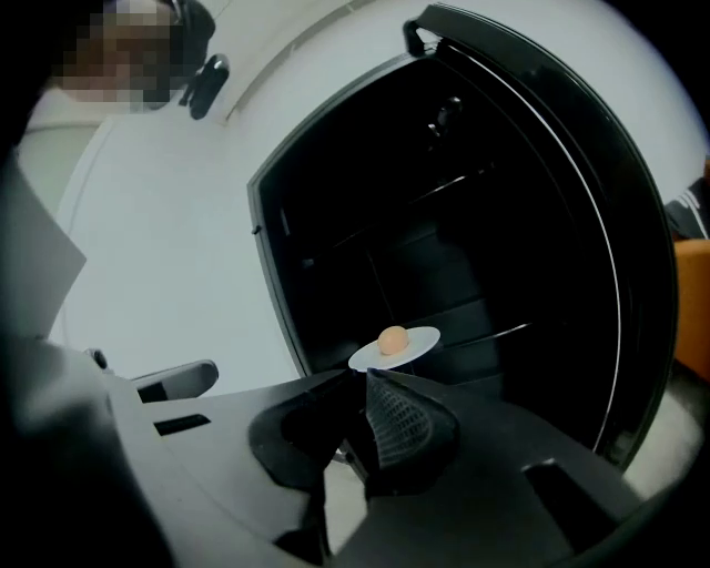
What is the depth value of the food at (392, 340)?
9.8 inches
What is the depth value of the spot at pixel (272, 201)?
10.5 inches
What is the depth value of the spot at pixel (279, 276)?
9.4 inches
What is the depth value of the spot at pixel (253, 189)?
10.0 inches
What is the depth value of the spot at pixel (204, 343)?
22.9 inches
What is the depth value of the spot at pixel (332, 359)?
10.3 inches
